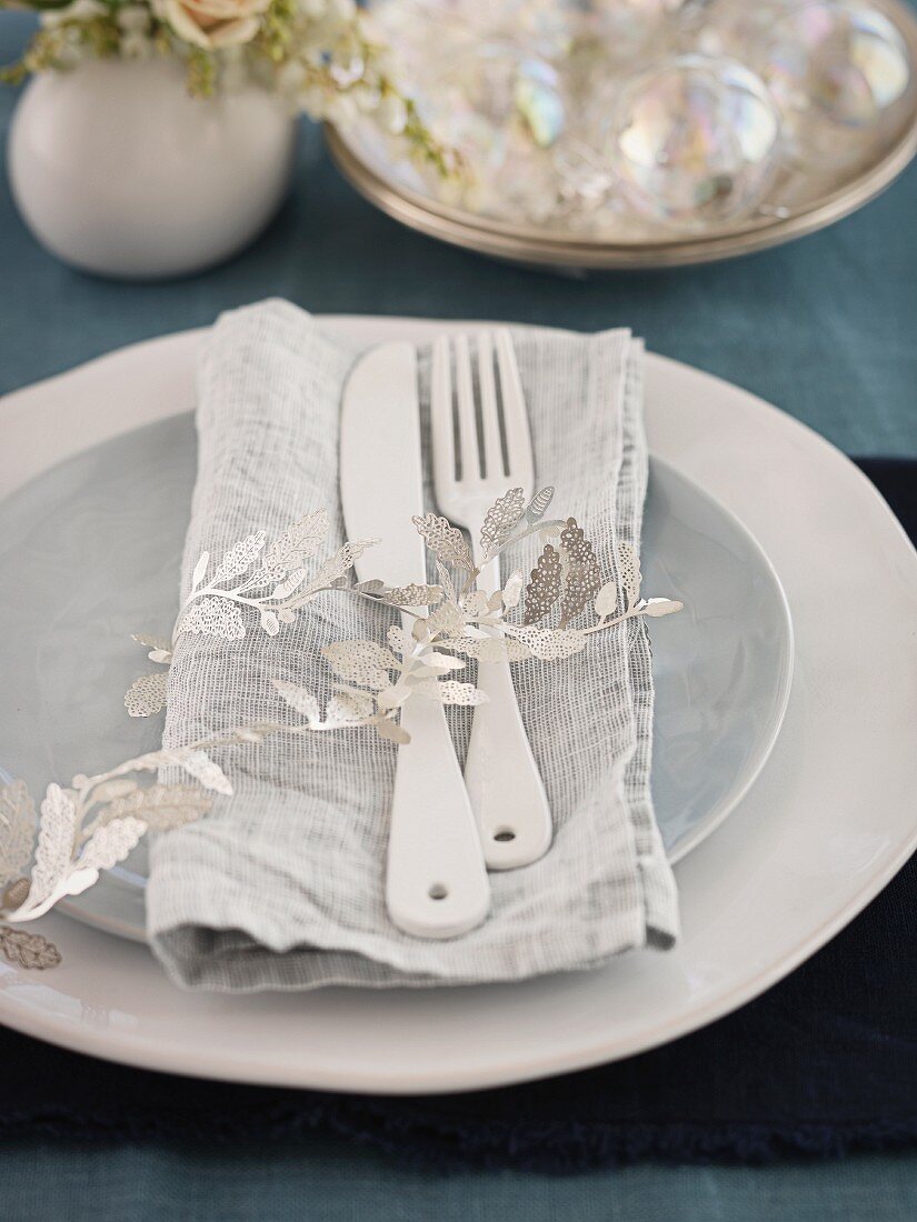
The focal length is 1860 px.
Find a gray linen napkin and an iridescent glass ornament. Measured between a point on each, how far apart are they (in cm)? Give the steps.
Gray linen napkin: at (338, 784), depth ≈ 44.4 cm
Iridescent glass ornament: at (694, 141), depth ≈ 65.3 cm
Offset in the image plane ≈ 23.5 cm
Depth offset = 65.3 − 44.4 = 20.9 cm
Straight-line distance = √(offset in the image plane² + depth offset²) = √(23.5² + 20.9²) = 31.4 cm
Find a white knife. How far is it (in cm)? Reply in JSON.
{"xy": [429, 754], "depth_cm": 45.0}
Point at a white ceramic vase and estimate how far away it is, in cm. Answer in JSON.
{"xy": [145, 168], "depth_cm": 68.3}
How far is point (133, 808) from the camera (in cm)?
42.5
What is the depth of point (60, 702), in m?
0.478
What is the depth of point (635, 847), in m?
0.419
